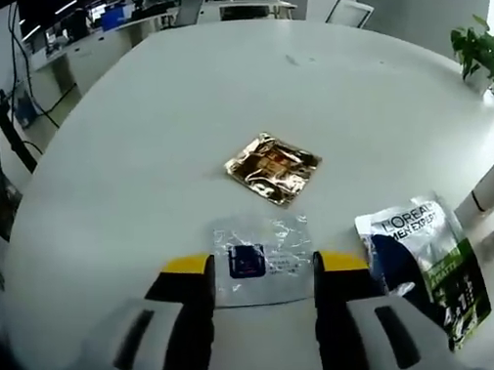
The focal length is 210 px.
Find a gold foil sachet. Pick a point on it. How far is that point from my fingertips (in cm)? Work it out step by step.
Where the fingertips would meet: at (260, 239), depth ≈ 12.4 cm
Gold foil sachet: at (273, 167), depth ≈ 17.8 cm
Forward = object depth - fingertip depth = 17.8 - 12.4 = 5.4 cm
Right of the fingertips ≈ 1.0 cm
Down from the fingertips ≈ -4.4 cm
Distance = √(forward² + right² + down²) = √(5.4² + 1.0² + (-4.4)²) = 7.0 cm
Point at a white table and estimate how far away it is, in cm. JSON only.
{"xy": [144, 142], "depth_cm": 20.1}
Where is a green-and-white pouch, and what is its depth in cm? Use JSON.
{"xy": [426, 264], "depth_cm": 10.6}
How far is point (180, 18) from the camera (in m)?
1.47
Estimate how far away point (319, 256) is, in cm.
9.4
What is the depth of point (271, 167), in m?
0.18
